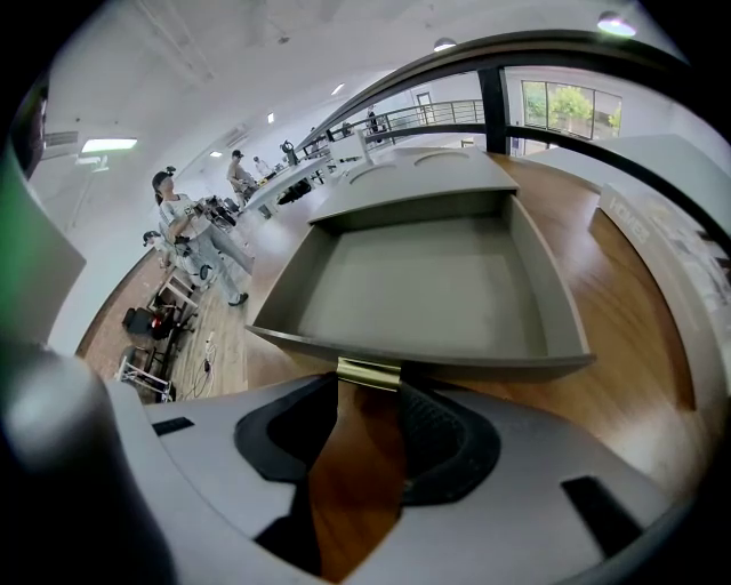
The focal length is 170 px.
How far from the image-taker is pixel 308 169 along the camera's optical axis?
1252 mm

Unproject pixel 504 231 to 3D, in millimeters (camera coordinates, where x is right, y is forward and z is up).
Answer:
(132, 136, 58)

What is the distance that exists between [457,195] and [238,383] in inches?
68.01

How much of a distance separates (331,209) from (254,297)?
0.195 m

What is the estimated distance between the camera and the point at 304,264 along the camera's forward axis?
172mm

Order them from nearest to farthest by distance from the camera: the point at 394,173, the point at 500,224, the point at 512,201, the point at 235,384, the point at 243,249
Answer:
the point at 512,201 < the point at 500,224 < the point at 394,173 < the point at 235,384 < the point at 243,249

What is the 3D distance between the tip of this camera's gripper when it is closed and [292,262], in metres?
0.118

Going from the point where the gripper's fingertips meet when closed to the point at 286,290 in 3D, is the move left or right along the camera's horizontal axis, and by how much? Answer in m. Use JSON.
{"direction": "left", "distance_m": 0.071}

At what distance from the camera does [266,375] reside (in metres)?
0.156

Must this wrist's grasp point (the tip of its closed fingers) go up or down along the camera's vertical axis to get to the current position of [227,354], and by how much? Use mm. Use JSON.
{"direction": "down", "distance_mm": 569}

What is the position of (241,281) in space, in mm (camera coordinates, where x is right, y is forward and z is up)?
(-1861, 2214, 149)

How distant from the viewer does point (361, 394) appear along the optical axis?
0.122m

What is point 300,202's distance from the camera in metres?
0.495

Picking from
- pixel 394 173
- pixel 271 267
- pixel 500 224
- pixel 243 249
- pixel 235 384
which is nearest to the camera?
pixel 500 224

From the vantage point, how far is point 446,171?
171 mm

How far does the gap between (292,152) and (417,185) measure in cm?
287.9

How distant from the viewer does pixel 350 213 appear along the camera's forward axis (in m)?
0.208

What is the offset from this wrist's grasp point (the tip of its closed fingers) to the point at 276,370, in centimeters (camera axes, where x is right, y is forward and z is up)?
(-8.5, 4.8, -2.7)

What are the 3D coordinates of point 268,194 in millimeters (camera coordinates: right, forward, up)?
(-834, 1229, 821)

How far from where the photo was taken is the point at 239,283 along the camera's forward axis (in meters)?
2.209

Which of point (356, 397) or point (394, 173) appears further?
point (394, 173)

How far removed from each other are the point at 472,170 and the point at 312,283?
0.219 meters

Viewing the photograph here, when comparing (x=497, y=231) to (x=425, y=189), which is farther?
(x=425, y=189)

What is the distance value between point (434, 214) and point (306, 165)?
172.1cm

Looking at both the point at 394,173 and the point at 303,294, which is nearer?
the point at 303,294

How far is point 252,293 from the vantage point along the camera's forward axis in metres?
0.272

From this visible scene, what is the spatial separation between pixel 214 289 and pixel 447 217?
373.3 centimetres
